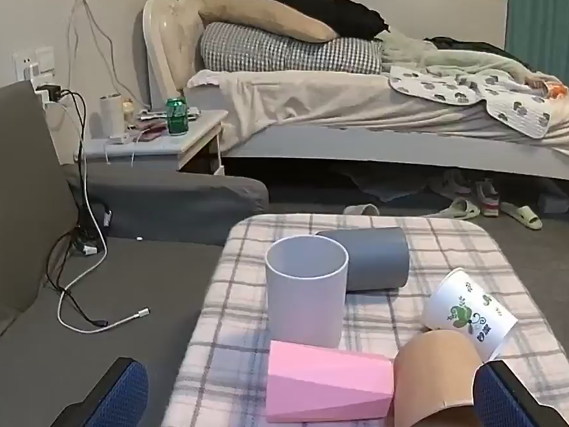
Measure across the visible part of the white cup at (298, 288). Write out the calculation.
Real size ~ 6.5 cm
Edges: (267, 286), (345, 293)
Size in the image = sqrt((345 - 267)**2 + (293 - 286)**2) = 78 px
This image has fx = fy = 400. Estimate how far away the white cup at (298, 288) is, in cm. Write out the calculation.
Depth = focal length * real size / size in the image = 400 * 6.5 / 78 = 33.3 cm
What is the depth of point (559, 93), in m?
1.524
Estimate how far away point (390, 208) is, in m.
1.751
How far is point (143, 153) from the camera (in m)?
1.068
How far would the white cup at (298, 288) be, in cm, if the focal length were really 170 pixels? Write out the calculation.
Depth = focal length * real size / size in the image = 170 * 6.5 / 78 = 14.2 cm
